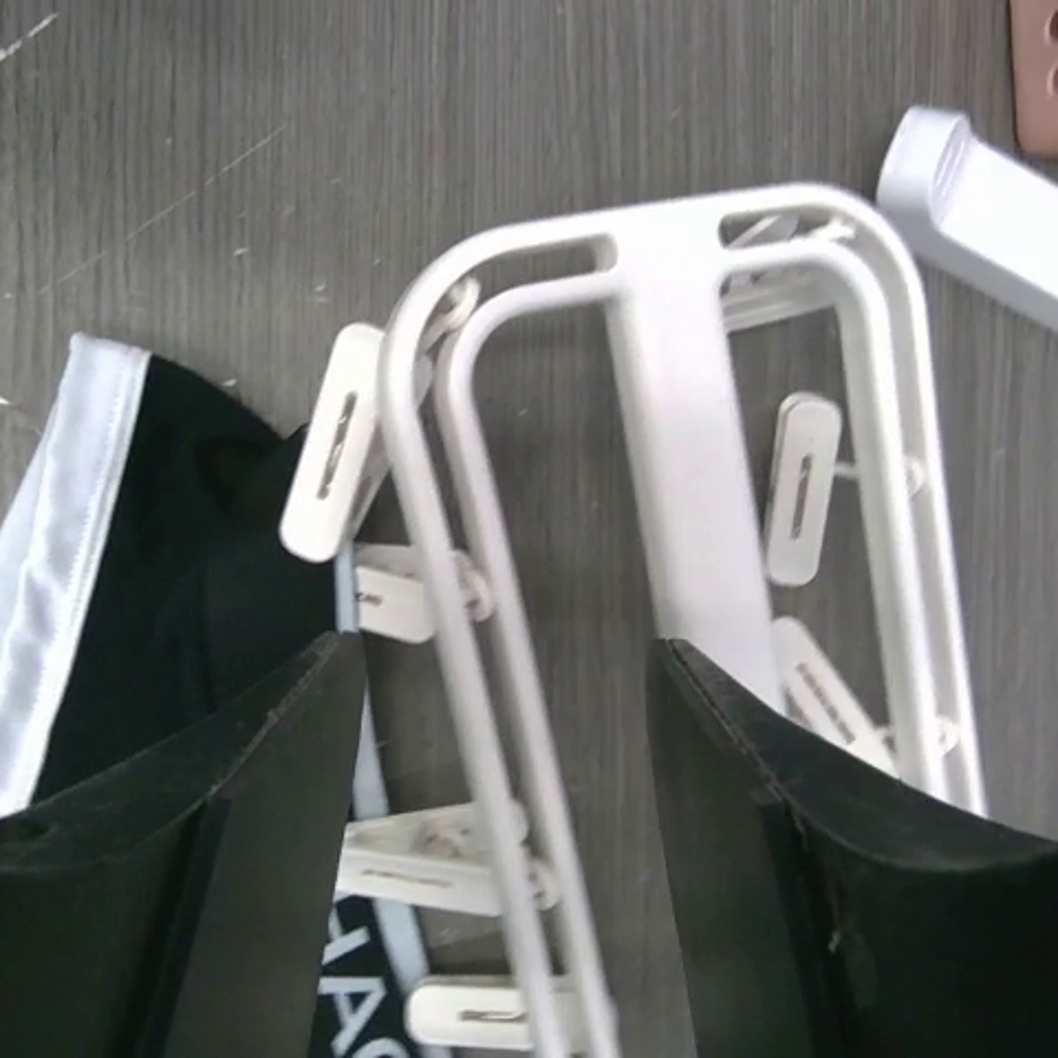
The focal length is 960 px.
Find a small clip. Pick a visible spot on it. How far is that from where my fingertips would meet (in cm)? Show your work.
Where the fingertips would meet: pixel (498, 656), depth ≈ 14.9 cm
Small clip: pixel (805, 461), depth ≈ 25.7 cm
Forward = object depth − fingertip depth = 25.7 − 14.9 = 10.8 cm
Right of the fingertips ≈ 8.1 cm
Down from the fingertips ≈ -3.9 cm
Total distance = √(forward² + right² + down²) = √(10.8² + 8.1² + (-3.9)²) = 14.1 cm
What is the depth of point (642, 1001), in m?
0.274
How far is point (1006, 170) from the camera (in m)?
0.265
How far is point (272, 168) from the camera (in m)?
0.249
